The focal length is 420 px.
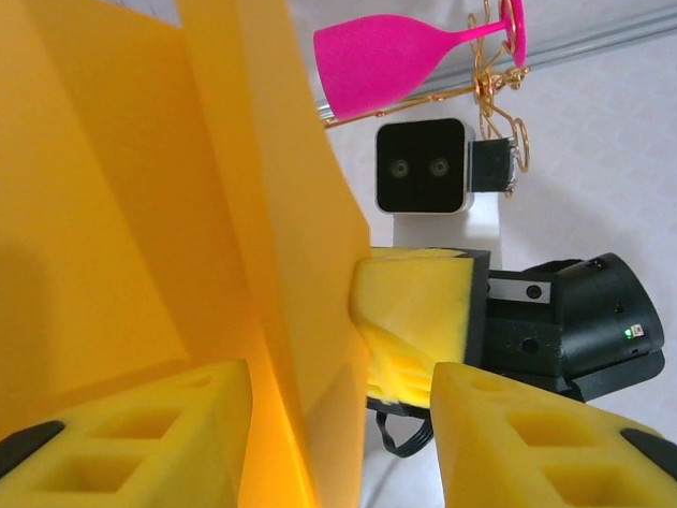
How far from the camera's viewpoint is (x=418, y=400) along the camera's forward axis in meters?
0.134

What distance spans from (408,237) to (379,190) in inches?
1.21

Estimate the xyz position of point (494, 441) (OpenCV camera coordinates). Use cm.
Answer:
(2.2, 2.7, 6.0)

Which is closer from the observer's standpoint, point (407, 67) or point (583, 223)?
point (407, 67)

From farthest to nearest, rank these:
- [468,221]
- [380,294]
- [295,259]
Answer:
[468,221], [380,294], [295,259]

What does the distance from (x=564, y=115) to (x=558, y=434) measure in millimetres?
787

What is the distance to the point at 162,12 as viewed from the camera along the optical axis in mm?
392

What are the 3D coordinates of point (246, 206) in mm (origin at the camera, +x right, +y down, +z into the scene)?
(-18, -9, 82)

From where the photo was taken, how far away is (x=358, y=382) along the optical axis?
11.8 cm

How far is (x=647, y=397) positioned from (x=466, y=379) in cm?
67.1

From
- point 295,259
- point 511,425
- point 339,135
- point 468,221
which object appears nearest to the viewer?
point 511,425

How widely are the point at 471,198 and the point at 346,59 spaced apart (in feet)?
0.725

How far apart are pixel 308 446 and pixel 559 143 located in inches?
30.12

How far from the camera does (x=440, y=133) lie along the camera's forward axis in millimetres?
183

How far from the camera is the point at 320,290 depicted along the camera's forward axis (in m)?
0.097

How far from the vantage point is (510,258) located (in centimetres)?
71.4

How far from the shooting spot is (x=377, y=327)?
0.110 meters

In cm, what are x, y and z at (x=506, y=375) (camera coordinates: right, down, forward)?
(6.4, 4.6, 16.0)

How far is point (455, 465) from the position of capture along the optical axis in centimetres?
7.7

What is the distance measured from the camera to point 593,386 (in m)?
0.233

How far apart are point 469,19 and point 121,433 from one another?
0.685m

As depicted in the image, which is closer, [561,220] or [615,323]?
[615,323]
